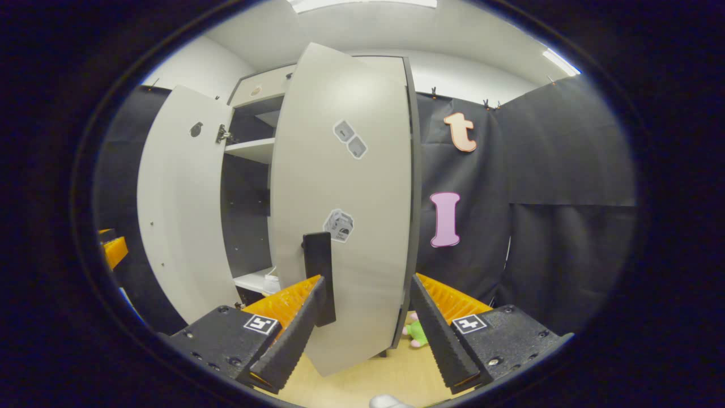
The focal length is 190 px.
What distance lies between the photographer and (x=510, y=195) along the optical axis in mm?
819

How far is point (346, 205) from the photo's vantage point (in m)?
0.31

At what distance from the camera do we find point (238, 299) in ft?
1.30

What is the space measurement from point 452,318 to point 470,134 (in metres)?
1.13

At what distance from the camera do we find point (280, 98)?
0.37m

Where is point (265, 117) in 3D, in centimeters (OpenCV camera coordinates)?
(-34.1, -36.1, 48.9)

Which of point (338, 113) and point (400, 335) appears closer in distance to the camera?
point (338, 113)

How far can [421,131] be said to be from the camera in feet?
2.97

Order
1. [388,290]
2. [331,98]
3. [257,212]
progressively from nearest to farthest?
[331,98], [388,290], [257,212]

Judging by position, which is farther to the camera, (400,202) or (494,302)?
(494,302)

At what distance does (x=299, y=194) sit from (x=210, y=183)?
0.982 ft

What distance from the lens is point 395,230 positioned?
0.34 metres

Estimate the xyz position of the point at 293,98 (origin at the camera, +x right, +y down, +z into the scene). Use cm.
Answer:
(-12.8, -22.8, 25.5)

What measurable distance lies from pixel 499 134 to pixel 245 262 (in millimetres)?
1509

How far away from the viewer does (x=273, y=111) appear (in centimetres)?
45.0

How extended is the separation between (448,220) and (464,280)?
458 millimetres

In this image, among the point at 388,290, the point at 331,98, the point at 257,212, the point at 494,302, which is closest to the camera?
the point at 331,98

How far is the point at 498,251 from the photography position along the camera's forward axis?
86.2cm

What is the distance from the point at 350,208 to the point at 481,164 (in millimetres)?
938

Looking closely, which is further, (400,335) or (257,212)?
(257,212)

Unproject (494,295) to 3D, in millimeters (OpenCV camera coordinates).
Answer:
(923, 697, 871)

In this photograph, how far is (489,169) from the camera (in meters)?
0.85

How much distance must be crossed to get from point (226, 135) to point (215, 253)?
365 millimetres
